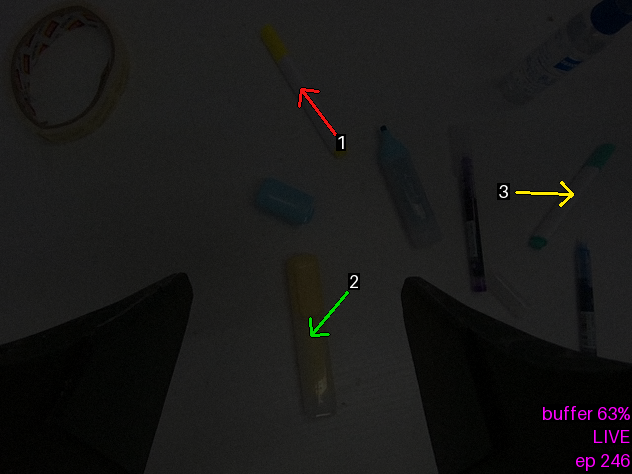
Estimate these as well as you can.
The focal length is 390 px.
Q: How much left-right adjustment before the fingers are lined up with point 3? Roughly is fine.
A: right 24 centimeters
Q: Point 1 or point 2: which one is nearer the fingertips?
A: point 2
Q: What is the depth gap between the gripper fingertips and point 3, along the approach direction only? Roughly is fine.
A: approximately 17 centimeters
